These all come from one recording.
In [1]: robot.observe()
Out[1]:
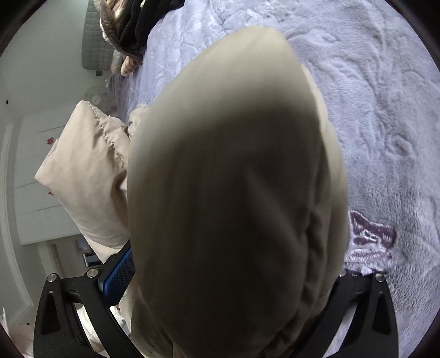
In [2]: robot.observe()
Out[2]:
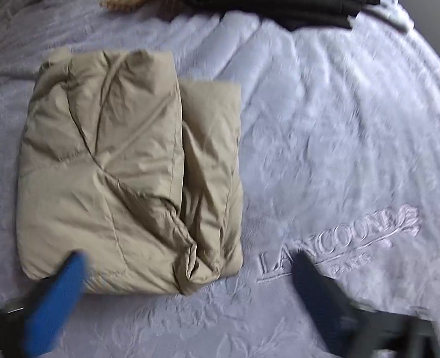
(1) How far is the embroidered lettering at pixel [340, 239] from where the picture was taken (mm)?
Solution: 293 mm
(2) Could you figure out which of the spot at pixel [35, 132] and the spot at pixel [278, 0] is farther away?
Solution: The spot at pixel [278, 0]
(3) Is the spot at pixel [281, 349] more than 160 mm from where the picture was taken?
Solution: Yes
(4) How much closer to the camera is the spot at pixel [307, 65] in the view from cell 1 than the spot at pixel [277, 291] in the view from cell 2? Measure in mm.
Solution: 194 mm
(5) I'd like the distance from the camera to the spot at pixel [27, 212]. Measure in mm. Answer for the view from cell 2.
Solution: 189 mm
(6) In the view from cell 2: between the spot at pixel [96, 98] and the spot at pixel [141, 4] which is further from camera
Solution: The spot at pixel [141, 4]
